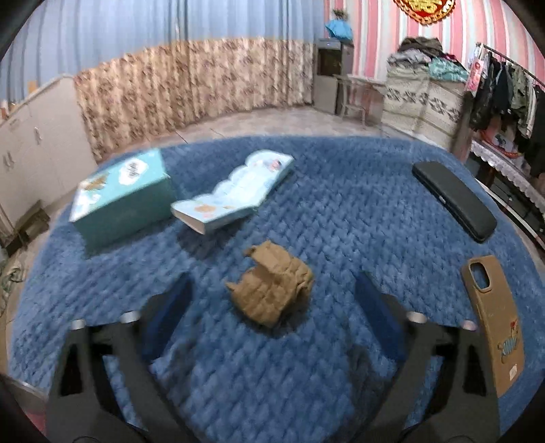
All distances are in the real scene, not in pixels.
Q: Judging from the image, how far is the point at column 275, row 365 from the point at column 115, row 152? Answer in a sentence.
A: The straight-line distance between the point at column 275, row 365 and the point at column 115, row 152 is 229.5 centimetres.
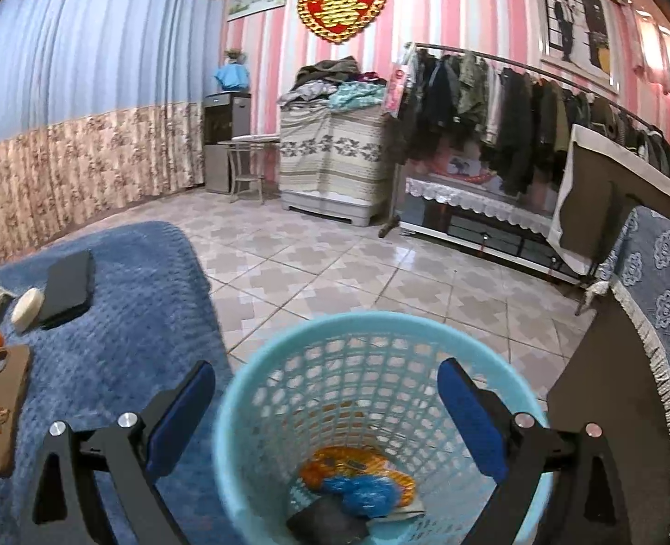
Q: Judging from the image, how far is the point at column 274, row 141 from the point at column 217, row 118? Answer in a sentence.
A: The straight-line distance between the point at column 274, row 141 and the point at column 217, row 118 is 79.4 centimetres.
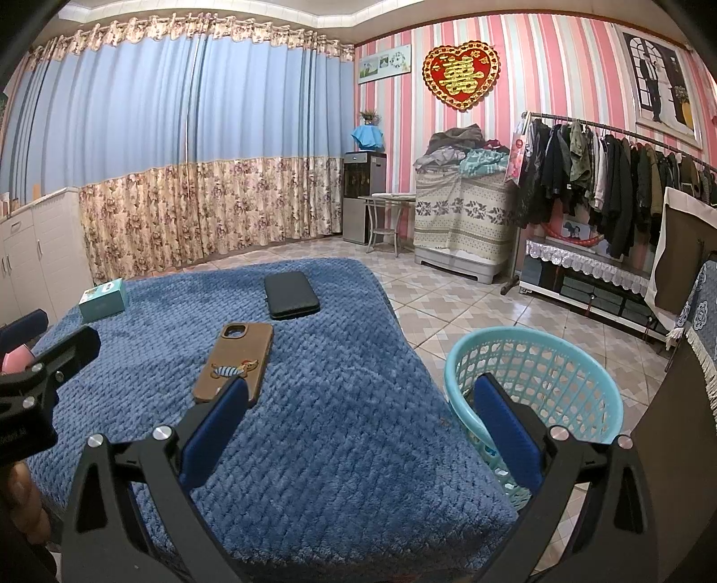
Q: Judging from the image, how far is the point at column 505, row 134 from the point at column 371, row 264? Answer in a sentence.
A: The straight-line distance between the point at column 505, row 134 and the point at column 371, row 264 is 169.0 centimetres.
